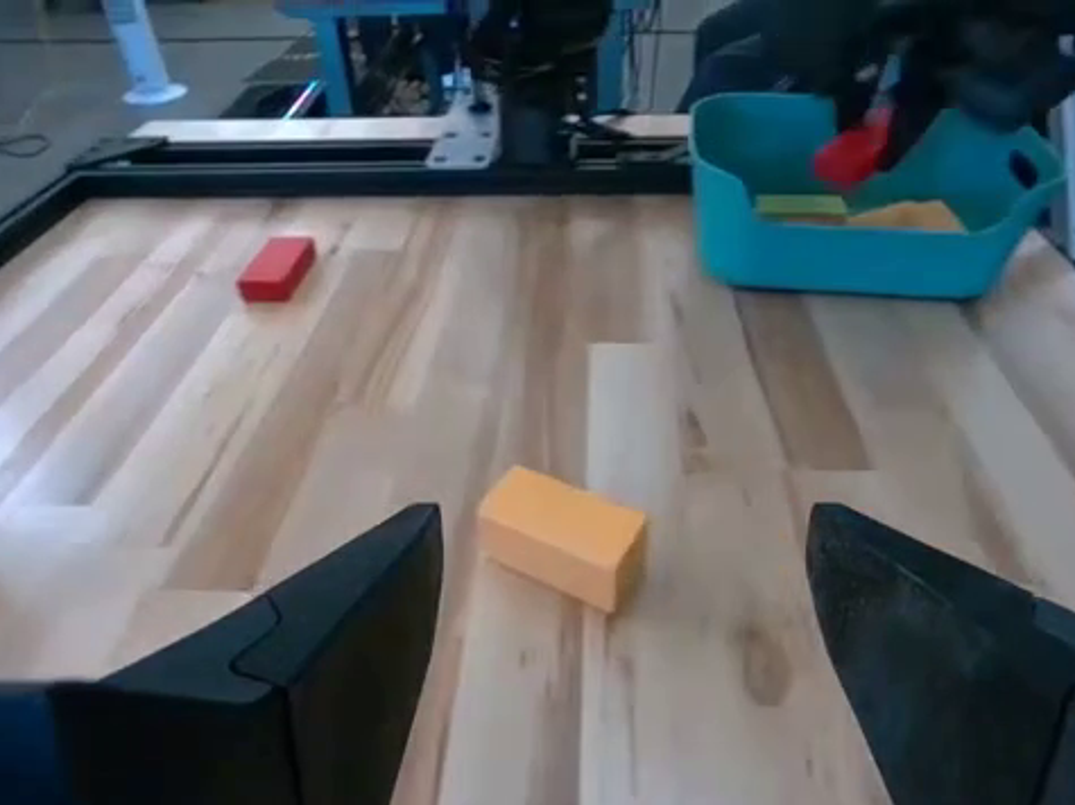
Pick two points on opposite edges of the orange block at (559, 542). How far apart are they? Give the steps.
Physical size ~ 4.0 cm
Endpoints: (541, 583), (585, 489)
Size in pixels = sqrt((585 - 541)**2 + (583 - 489)**2) = 104 px
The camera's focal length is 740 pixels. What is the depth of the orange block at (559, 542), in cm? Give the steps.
Depth = focal length * physical size / size in pixels = 740 * 4.0 / 104 = 28.5 cm
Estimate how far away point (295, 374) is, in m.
0.400
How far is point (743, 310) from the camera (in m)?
0.439
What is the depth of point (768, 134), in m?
0.508
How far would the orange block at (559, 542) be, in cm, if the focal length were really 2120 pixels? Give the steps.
Depth = focal length * physical size / size in pixels = 2120 * 4.0 / 104 = 81.5 cm
